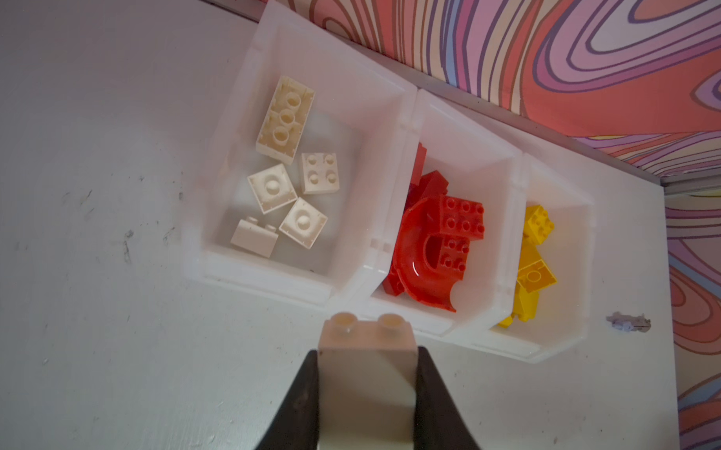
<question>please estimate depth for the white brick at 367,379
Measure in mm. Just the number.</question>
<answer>81</answer>
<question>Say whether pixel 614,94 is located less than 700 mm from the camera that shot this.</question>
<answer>Yes.</answer>
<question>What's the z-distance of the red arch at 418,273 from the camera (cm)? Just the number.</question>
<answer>24.4</answer>
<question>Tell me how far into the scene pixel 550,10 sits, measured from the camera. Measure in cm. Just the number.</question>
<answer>24.9</answer>
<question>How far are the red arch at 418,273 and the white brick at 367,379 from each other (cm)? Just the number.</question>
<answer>17.1</answer>
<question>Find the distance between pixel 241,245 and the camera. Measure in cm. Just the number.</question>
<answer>21.4</answer>
